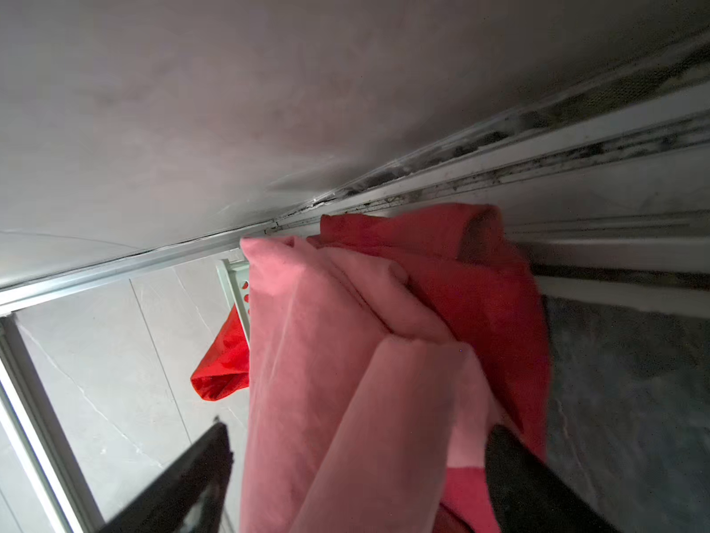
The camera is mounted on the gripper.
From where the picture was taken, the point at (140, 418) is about 0.564 m away.
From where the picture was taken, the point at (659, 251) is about 0.089 m away.
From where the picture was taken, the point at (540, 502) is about 0.068 m away.
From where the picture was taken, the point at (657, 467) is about 0.090 m away.
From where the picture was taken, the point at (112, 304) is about 0.539 m away.
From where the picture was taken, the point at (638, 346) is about 0.086 m away.
